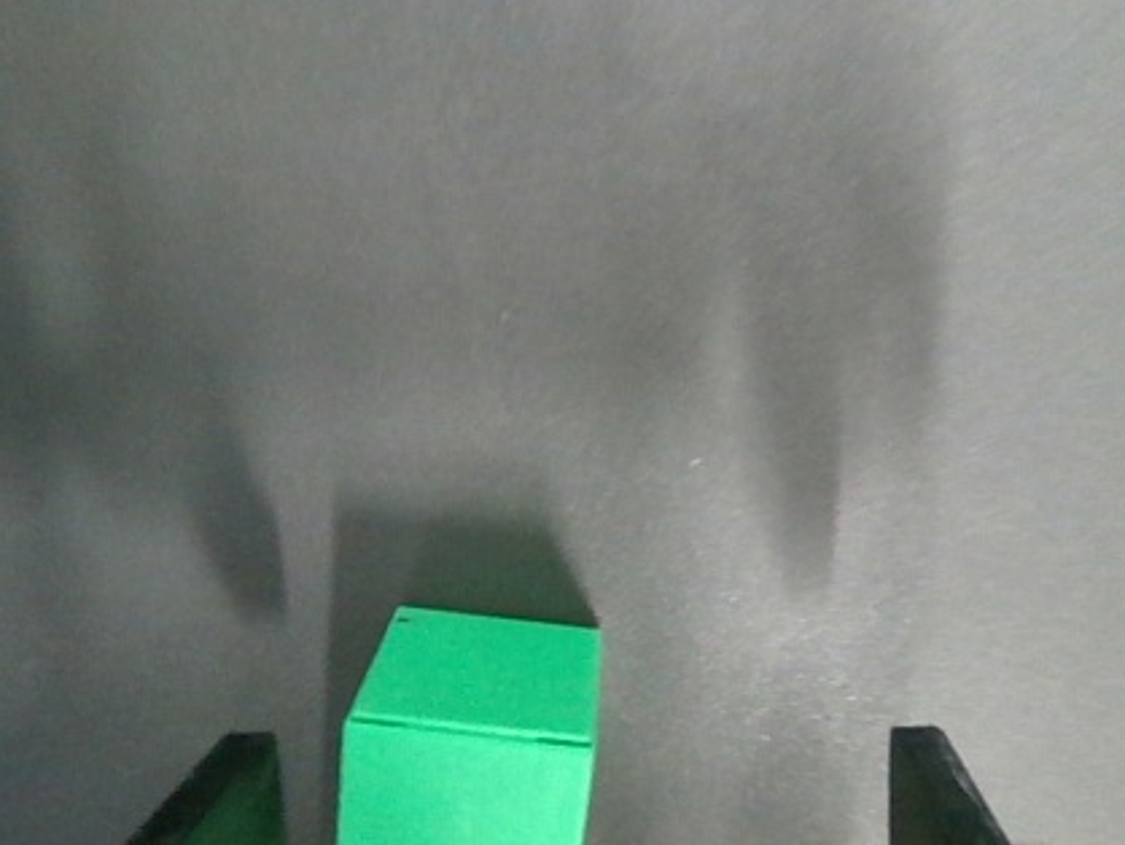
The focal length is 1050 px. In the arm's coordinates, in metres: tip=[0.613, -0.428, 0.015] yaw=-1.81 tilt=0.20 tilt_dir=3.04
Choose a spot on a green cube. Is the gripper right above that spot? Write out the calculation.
Green cube: at (469, 776)
Going straight down, the gripper lands at: (588, 798)
Error right in the image ≈ -0.015 m
Error up in the image ≈ 0.018 m
Image right, in the arm's axes = (cos(yaw), sin(yaw)) = (cos(-1.81), sin(-1.81)) = (-0.237, -0.972)
Image up, in the arm's axes = (-sin(yaw), cos(yaw)) = (0.972, -0.237)
Move = error right · image right + error up · image up = -0.015 · (-0.237, -0.972) + 0.018 · (0.972, -0.237) = (0.021, 0.010) m
New position = tip + move = (0.613, -0.428) + (0.021, 0.010) = (0.634, -0.418) m
Length of the move = √(0.021² + 0.010²) = 0.023 m
Lined up (within 0.02 m)? 0.023 ≥ 0.02, so no
